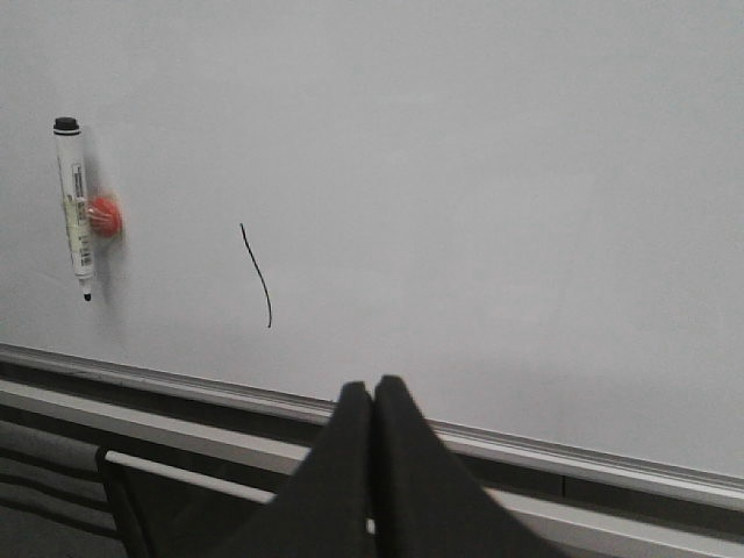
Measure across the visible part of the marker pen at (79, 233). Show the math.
Actual size ~ 13.7 cm
Opposite edges: (65, 118), (88, 300)
Size in the image = sqrt((88 - 65)**2 + (300 - 118)**2) = 183 px
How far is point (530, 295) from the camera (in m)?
0.316
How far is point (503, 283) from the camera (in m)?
0.320
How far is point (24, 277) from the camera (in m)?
0.485
